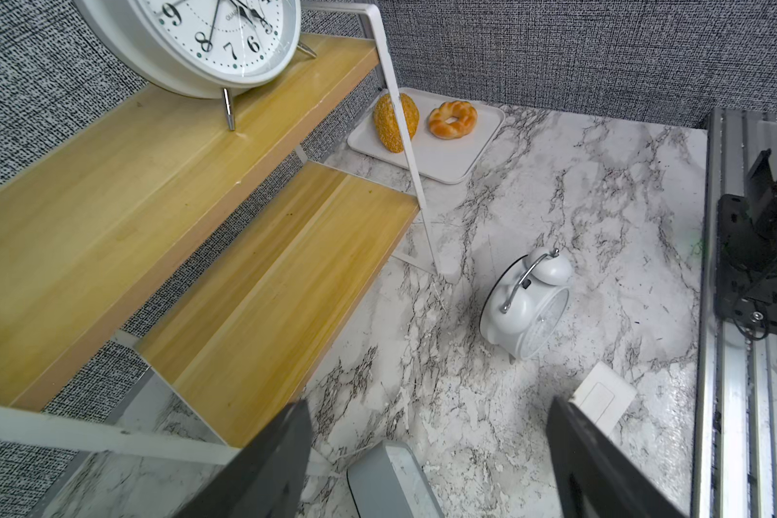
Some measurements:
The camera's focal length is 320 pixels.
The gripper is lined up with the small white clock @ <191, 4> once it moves 13 centimetres to the left and 11 centimetres up.
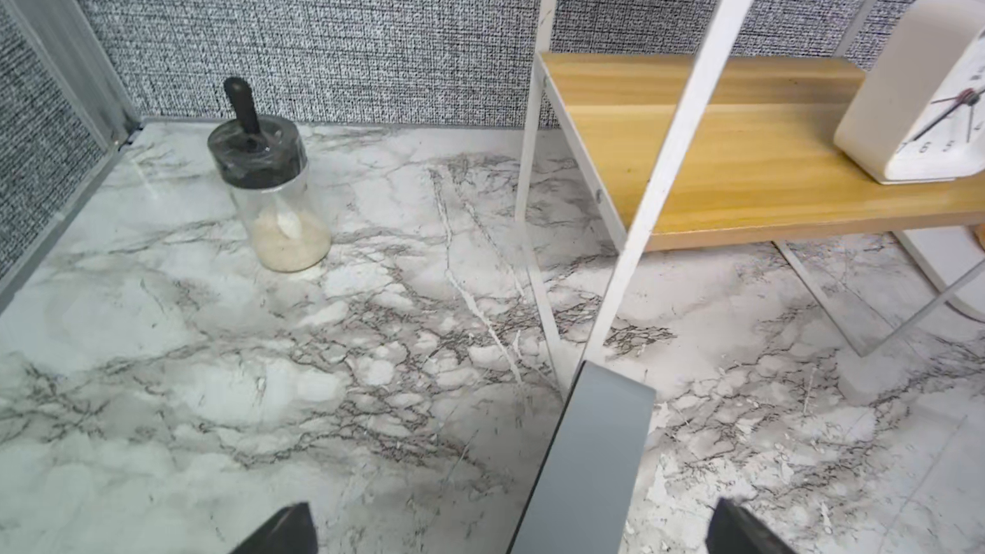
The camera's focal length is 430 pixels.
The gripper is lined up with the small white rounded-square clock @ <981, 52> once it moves 24 centimetres to the right and 9 centimetres up.
